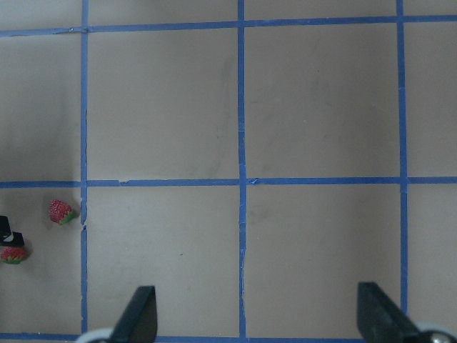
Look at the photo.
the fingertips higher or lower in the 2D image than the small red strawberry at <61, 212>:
lower
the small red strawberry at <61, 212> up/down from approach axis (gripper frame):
0.034 m down
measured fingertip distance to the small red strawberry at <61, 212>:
0.414 m
